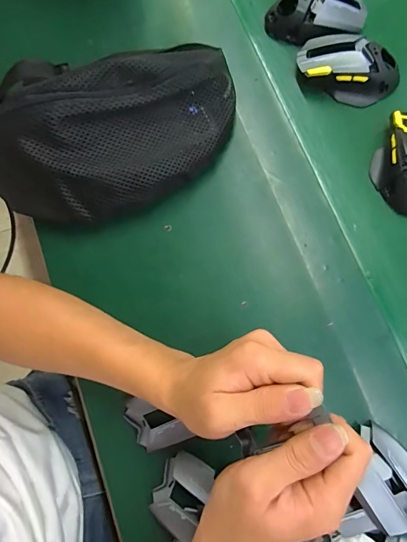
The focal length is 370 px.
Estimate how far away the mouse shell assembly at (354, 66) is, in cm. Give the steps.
Opposite edges: (296, 71), (399, 71)
True size ≈ 11.8 cm
Size in the image = 399 - 296 = 103 px
Depth = focal length * true size / size in the image = 370 * 11.8 / 103 = 42.4 cm
